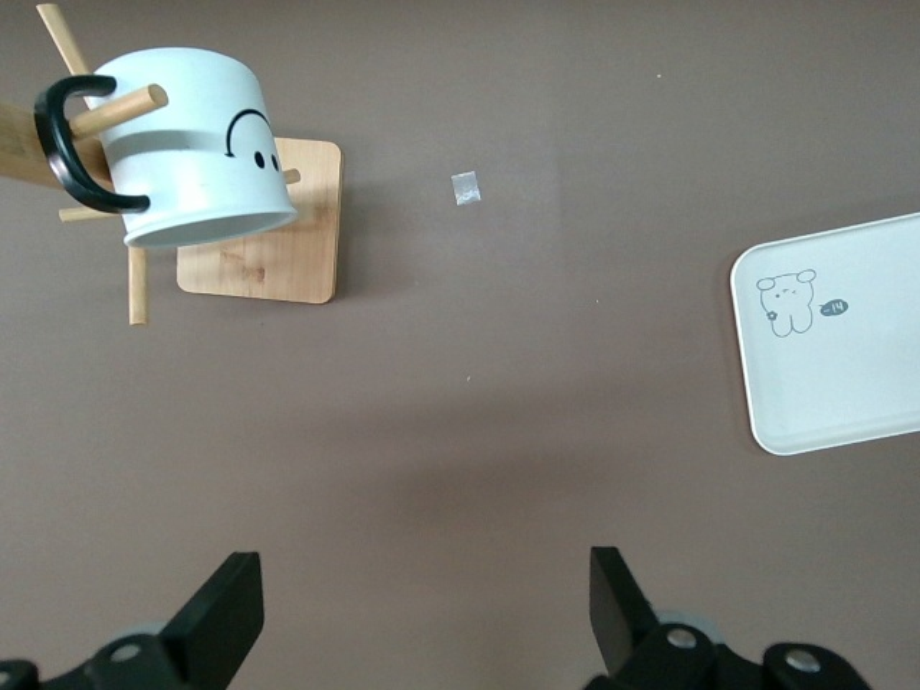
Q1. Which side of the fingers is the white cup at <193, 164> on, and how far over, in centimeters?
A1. Left 12.7 centimeters

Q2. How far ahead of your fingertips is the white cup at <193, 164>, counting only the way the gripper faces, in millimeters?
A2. Roughly 128 millimeters

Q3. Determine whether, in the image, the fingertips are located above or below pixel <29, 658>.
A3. Above

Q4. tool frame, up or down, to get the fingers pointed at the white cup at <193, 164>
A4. Up

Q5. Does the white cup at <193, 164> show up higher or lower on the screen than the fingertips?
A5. Higher

